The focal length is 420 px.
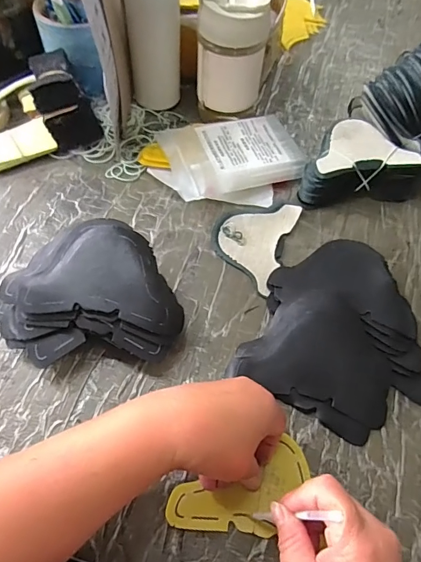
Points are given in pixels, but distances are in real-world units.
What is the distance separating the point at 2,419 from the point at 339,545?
287mm

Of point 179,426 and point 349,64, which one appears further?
point 349,64

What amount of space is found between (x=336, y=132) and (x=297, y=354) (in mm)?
284

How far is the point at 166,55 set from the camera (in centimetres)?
52.5

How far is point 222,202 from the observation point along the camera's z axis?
504 mm

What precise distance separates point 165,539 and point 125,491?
0.09 metres

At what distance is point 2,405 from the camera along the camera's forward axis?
0.37 m

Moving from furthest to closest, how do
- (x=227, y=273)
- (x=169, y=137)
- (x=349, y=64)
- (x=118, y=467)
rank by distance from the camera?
(x=349, y=64) > (x=169, y=137) > (x=227, y=273) > (x=118, y=467)

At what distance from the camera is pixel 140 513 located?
331mm

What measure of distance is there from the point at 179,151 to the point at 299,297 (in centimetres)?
22.5

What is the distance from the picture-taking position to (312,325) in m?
0.40

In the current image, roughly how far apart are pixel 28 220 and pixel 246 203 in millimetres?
255

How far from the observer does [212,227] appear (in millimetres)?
483

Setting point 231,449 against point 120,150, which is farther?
point 120,150

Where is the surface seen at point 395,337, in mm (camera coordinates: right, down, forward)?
(180, 55, 404)

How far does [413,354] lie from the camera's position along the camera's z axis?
1.310 ft

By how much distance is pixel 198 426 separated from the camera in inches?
10.70

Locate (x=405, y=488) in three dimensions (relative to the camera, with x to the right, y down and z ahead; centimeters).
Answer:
(16.3, 17.3, 34.7)

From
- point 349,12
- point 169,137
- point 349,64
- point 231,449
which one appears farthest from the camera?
point 349,12

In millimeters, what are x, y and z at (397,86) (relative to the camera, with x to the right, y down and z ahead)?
(220, -229, 490)

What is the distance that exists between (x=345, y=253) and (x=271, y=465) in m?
0.23

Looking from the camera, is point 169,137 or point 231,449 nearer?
point 231,449

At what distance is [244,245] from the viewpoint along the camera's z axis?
471 mm
